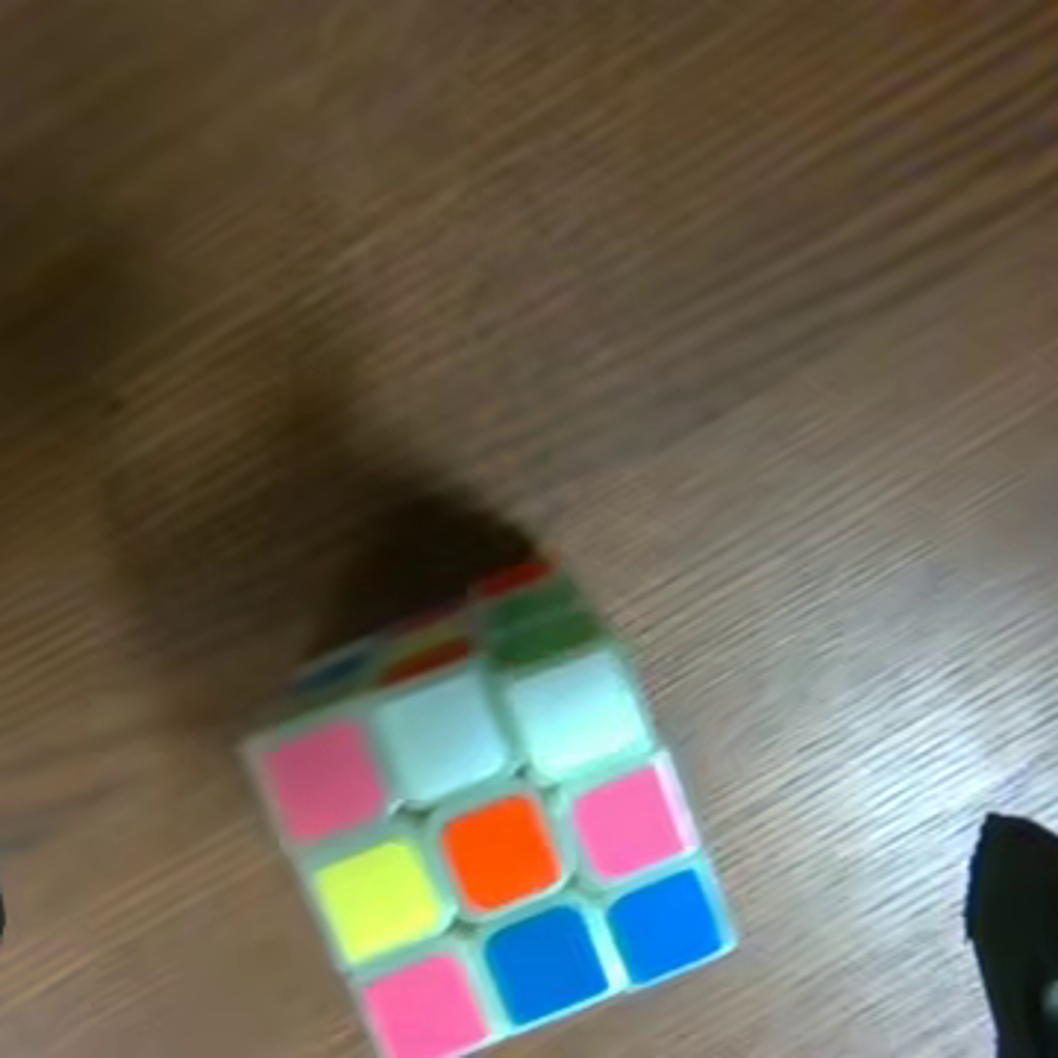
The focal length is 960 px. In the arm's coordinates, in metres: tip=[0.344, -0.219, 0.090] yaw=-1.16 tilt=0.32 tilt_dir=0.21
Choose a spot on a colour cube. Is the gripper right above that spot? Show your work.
Colour cube: at (471, 792)
Spot straight below the gripper: (441, 742)
Offset right in the picture ≈ 0.005 m
Offset up in the picture ≈ -0.006 m
Picture right, in the arm's axes = (cos(yaw), sin(yaw)) = (cos(-1.16), sin(-1.16)) = (0.399, -0.917)
Picture up, in the arm's axes = (-sin(yaw), cos(yaw)) = (0.917, 0.399)
Move = offset right × picture right + offset up × picture up = 0.005 × (0.399, -0.917) + (-0.006) × (0.917, 0.399) = (-0.004, -0.007) m
Goal = tip + move = (0.344, -0.219) + (-0.004, -0.007) = (0.340, -0.226) m
Distance to move = √((-0.004)² + (-0.007)²) = 0.008 m
Lined up (within 0.02 m)? 0.008 < 0.02, so yes
